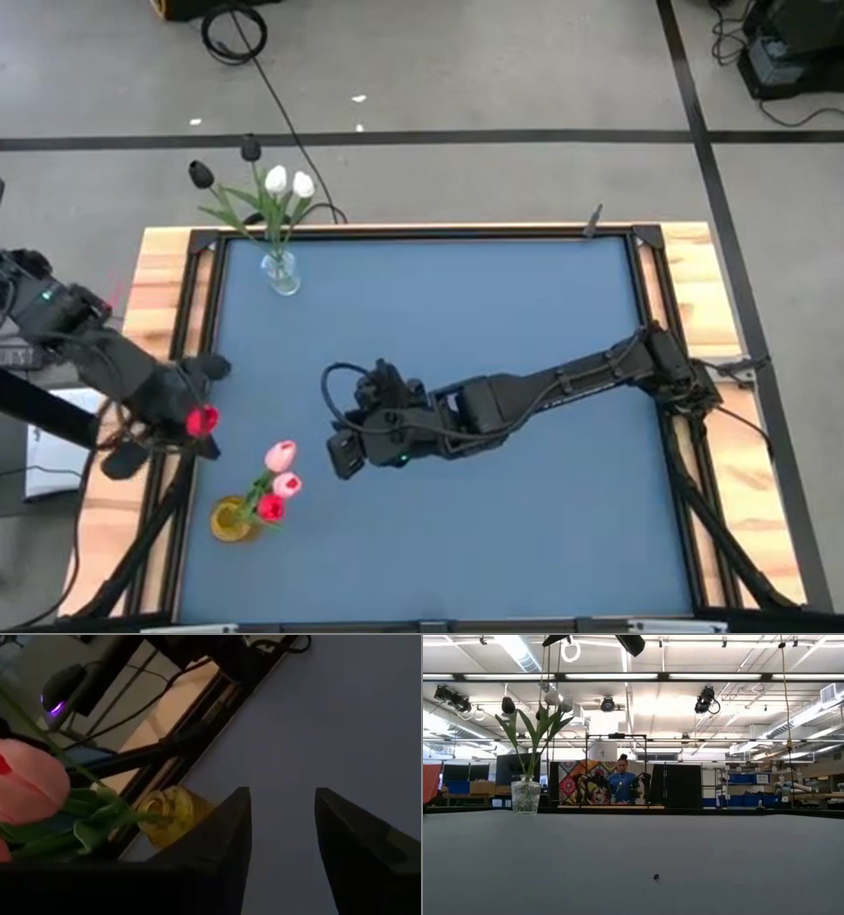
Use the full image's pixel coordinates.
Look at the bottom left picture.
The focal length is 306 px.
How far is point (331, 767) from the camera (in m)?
0.35
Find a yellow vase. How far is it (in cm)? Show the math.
Pixel: (168, 807)
Edge pixels: (143, 832), (193, 792)
Span in the image = sqrt((193 - 143)^2 + (832 - 792)^2) = 64 px
Real span: about 7.3 cm
Distance = focal length * real span / span in the image = 306 * 7.3 / 64 = 34.9 cm
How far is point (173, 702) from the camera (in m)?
0.55
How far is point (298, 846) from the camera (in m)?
0.33
